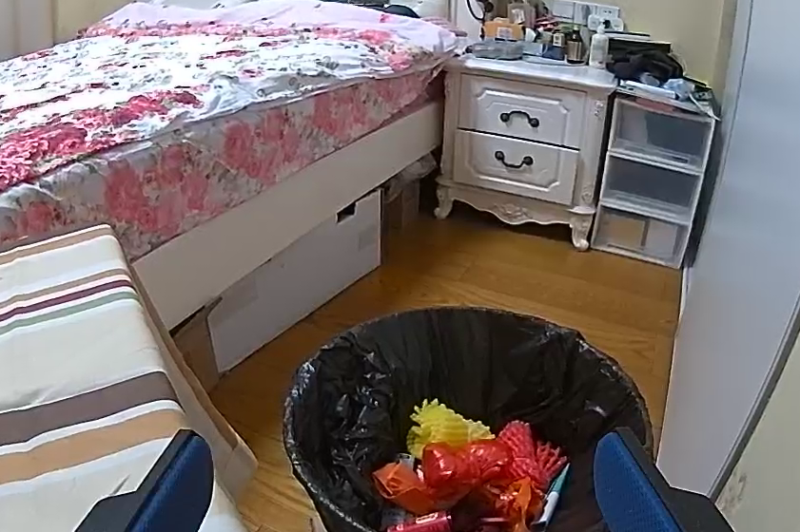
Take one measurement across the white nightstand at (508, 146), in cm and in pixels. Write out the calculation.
Real size ≈ 51.3 cm
Edges: (443, 136), (600, 160)
Size in pixels = √((600 - 443)² + (160 - 136)²) = 159 px
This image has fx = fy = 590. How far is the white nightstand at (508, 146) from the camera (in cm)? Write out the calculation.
Depth = focal length × real size / size in pixels = 590 × 51.3 / 159 = 190.4 cm
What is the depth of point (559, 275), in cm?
173.4
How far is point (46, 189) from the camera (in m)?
0.710
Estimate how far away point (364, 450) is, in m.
0.439
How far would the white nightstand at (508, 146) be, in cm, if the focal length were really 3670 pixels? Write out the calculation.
Depth = focal length × real size / size in pixels = 3670 × 51.3 / 159 = 1184.1 cm
